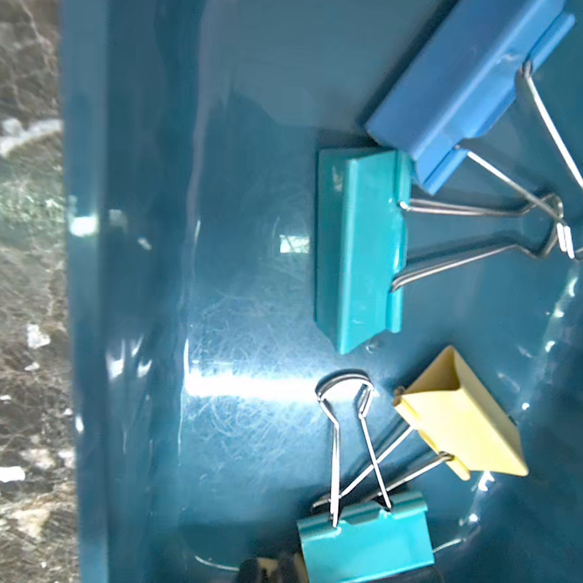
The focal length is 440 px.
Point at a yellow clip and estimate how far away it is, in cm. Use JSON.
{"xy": [446, 404], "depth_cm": 14.8}
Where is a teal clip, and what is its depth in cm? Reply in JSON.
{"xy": [376, 546], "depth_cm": 17.1}
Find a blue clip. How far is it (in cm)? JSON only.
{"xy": [506, 26], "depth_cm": 10.1}
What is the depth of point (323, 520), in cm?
17.4
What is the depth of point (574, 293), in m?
0.145
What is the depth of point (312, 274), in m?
0.135
